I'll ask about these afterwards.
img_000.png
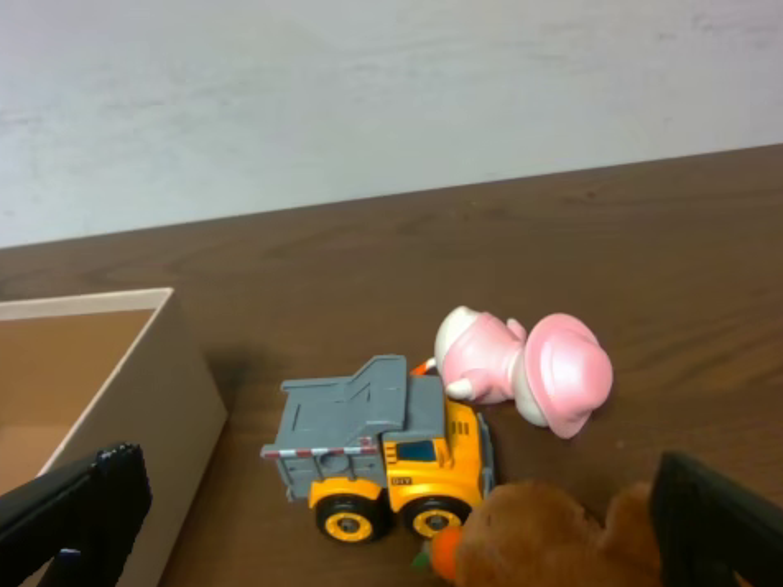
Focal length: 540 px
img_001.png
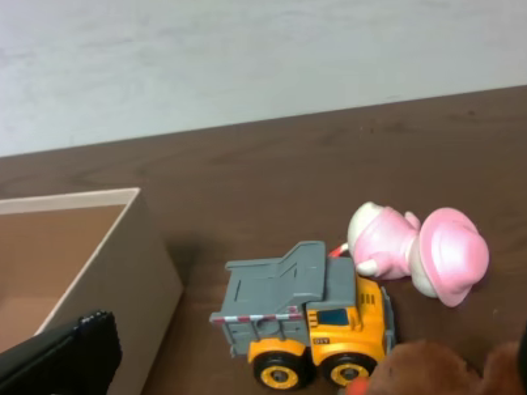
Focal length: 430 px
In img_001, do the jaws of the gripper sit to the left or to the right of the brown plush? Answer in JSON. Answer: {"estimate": "left"}
